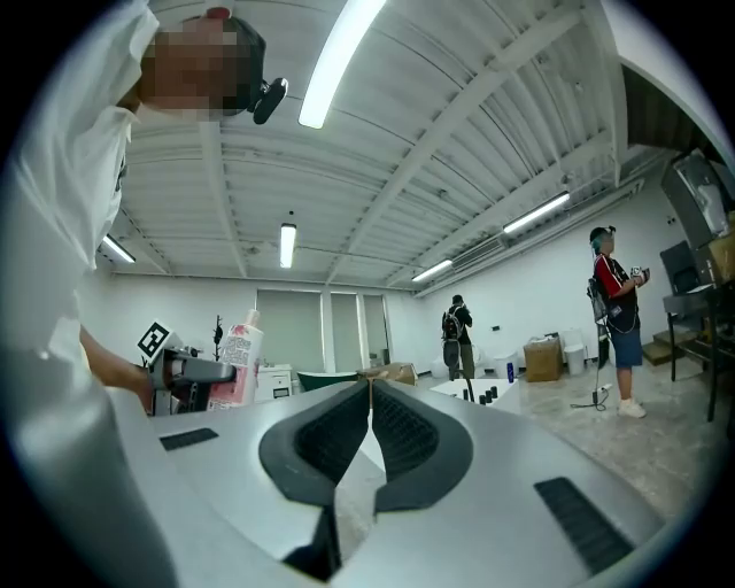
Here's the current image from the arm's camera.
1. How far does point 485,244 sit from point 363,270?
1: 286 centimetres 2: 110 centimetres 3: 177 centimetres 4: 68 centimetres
1: 286 centimetres
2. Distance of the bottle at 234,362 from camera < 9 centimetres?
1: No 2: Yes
1: No
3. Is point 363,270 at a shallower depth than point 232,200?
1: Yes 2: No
2: No
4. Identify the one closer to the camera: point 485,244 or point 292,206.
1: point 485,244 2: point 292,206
2: point 292,206
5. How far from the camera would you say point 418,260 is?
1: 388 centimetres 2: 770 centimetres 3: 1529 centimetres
1: 388 centimetres
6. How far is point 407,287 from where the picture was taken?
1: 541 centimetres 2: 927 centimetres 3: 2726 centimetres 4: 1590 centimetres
1: 541 centimetres
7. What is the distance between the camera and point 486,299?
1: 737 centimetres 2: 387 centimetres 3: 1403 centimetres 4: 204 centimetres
2: 387 centimetres
